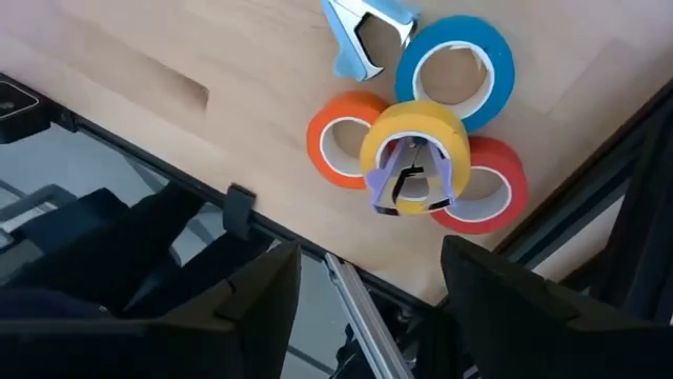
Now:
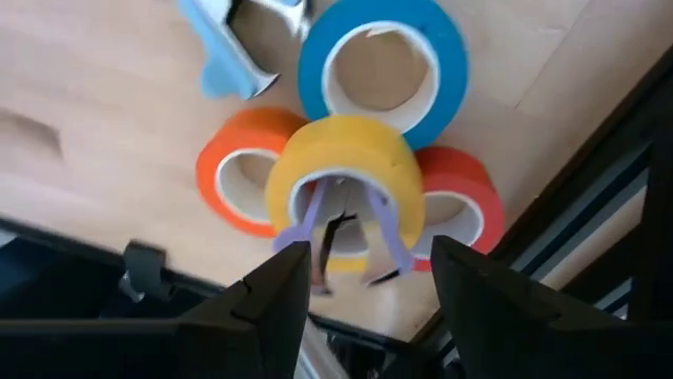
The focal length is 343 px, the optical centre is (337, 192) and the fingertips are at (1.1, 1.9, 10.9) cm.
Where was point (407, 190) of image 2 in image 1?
[460, 151]
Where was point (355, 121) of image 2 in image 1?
[431, 104]
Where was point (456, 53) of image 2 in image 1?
[508, 66]
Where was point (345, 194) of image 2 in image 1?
[415, 154]
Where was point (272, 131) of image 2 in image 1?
[370, 107]
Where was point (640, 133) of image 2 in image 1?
[631, 147]
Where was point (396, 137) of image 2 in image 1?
[458, 119]
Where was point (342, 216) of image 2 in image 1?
[412, 167]
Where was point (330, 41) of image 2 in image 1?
[423, 50]
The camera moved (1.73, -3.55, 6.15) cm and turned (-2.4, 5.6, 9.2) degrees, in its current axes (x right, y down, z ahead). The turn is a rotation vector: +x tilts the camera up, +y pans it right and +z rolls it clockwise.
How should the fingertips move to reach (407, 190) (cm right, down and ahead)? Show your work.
Same point in image 1: (460, 151)
Lens distortion: small
Without the rotation = (460, 151) rotated by (2.4, -5.6, -9.2) degrees = (415, 122)
Shift in y = 122 − 190 = -68 px
Pixels from centre = 122 − 192 = -70 px
Depth = (focal length × move down − pixels from centre × move ahead) ÷ shift = (343 × (-3.55) − (-70) × 6.15) ÷ (-68) = (-1217.65 − (-430.5)) ÷ (-68) = -787.15 ÷ (-68) = 11.6 cm
Right of the camera = (x − centre x) × depth ÷ focal length = (407 − 337) × 11.6 ÷ 343 = 2.4 cm
Down from the camera = (y − centre y) × depth ÷ focal length = (190 − 192) × 11.6 ÷ 343 = -0.1 cm
From the fingertips = (right, down, depth) − fingertips = (2.4, -0.1, 11.6) − (1.1, 1.9, 10.9) = (1.3, -2.0, 0.7) cm
Between the fingers? maybe
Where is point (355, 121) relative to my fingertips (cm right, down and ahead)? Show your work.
Same point in image 1: (431, 104)
Lens distortion: small
Without the rotation = (431, 104) rotated by (2.4, -5.6, -9.2) degrees = (381, 79)
Shift in y = 79 − 121 = -42 px
Pixels from centre = 79 − 192 = -113 px
Depth = (focal length × move down − pixels from centre × move ahead) ÷ shift = (343 × (-3.55) − (-113) × 6.15) ÷ (-42) = (-1217.65 − (-694.95)) ÷ (-42) = -522.7 ÷ (-42) = 12.4 cm
Right of the camera = (x − centre x) × depth ÷ focal length = (355 − 337) × 12.4 ÷ 343 = 0.7 cm
Down from the camera = (y − centre y) × depth ÷ focal length = (121 − 192) × 12.4 ÷ 343 = -2.6 cm
From the fingertips = (right, down, depth) − fingertips = (0.7, -2.6, 12.4) − (1.1, 1.9, 10.9) = (-0.4, -4.5, 1.5) cm
Between the fingers? no
